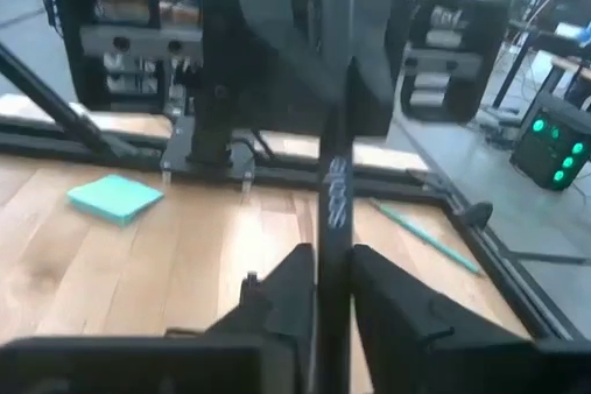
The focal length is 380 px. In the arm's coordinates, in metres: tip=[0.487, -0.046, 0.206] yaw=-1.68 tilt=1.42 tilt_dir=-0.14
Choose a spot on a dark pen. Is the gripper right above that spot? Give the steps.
Dark pen: pixel (332, 175)
Where the gripper would land: (332, 273)
Error right in the picture ≈ -0.007 m
Error up in the picture ≈ 0.007 m
Picture right, in the arm's axes = (cos(yaw), sin(yaw)) = (cos(-1.68), sin(-1.68)) = (-0.109, -0.994)
Picture up, in the arm's axes = (-sin(yaw), cos(yaw)) = (0.994, -0.109)
Move = error right × picture right + error up × picture up = -0.007 × (-0.109, -0.994) + 0.007 × (0.994, -0.109) = (0.008, 0.006) m
Target = tip + move = (0.487, -0.046) + (0.008, 0.006) = (0.495, -0.040) m
Distance to move = √(0.008² + 0.006²) = 0.010 m
Lined up (within 0.02 m)? 0.010 < 0.02, so yes
